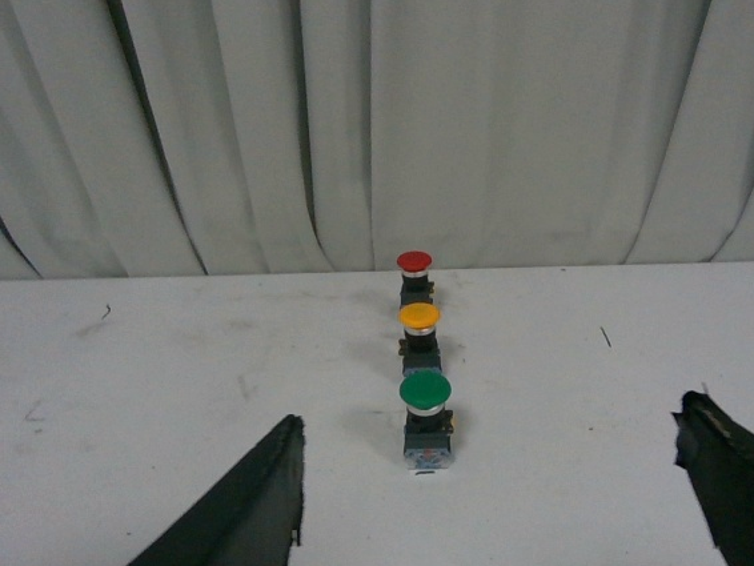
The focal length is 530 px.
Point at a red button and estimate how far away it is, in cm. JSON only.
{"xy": [416, 260], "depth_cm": 57.8}
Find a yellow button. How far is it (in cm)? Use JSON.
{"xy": [418, 316], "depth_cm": 48.3}
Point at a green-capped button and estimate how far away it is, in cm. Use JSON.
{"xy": [424, 389], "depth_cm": 39.2}
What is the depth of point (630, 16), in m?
0.522
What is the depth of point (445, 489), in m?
0.408
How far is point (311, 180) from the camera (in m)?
0.637
